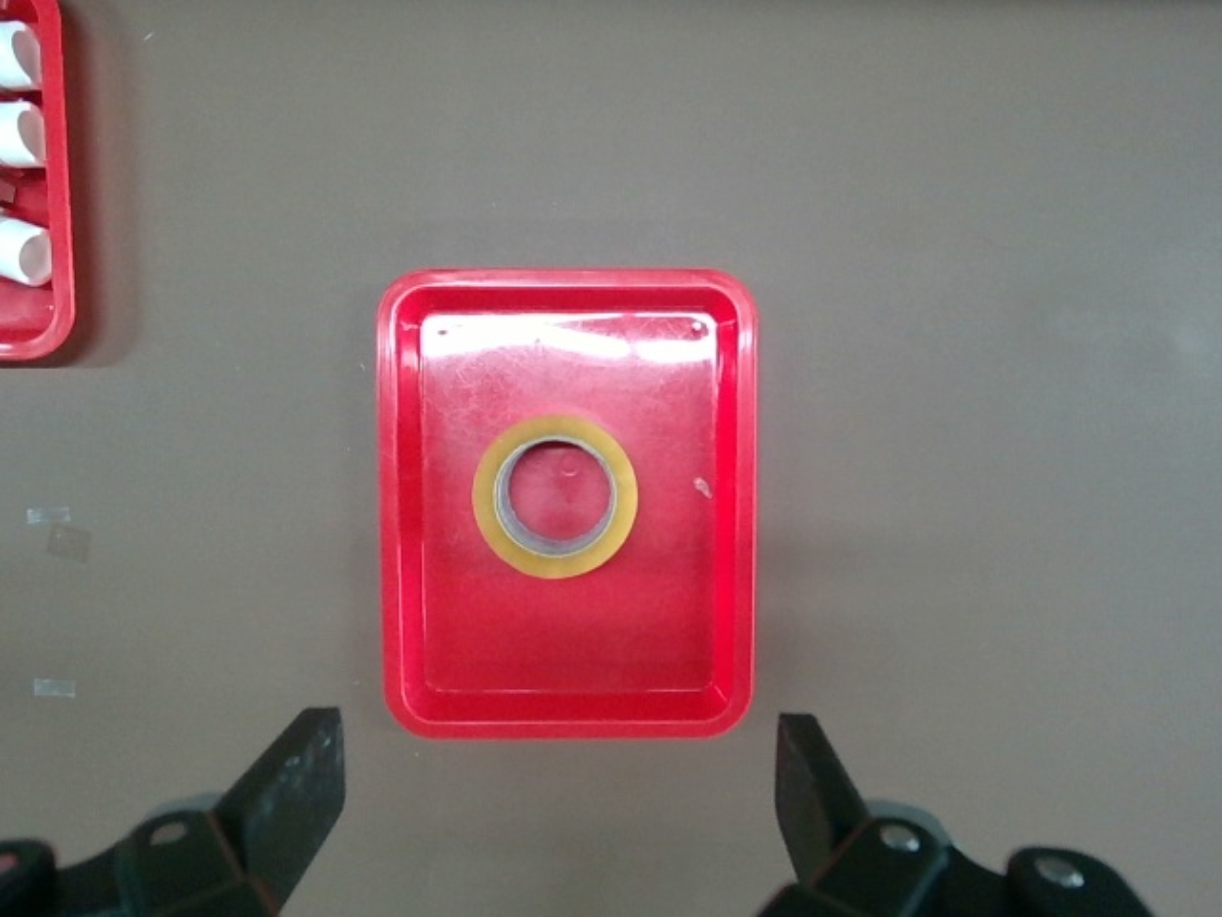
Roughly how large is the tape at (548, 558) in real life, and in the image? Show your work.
Physical size ~ 11.1 cm
Edge pixels: (472, 496), (636, 496)
Size in the image = 636 - 472 = 164 px
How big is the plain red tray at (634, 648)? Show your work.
Physical size ~ 32.9 cm
Edge pixels: (567, 272), (567, 736)
Size in the image = 736 - 272 = 464 px
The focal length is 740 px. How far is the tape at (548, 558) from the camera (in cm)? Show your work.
Distance = focal length * physical size / size in the image = 740 * 11.1 / 164 = 50.1 cm
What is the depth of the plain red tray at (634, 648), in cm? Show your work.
Distance = focal length * physical size / size in the image = 740 * 32.9 / 464 = 52.5 cm
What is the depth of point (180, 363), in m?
0.542
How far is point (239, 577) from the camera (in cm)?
55.3
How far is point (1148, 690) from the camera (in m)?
0.564
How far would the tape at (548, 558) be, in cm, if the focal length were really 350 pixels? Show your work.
Distance = focal length * physical size / size in the image = 350 * 11.1 / 164 = 23.7 cm
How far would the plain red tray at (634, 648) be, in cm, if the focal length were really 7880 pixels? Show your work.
Distance = focal length * physical size / size in the image = 7880 * 32.9 / 464 = 558.7 cm
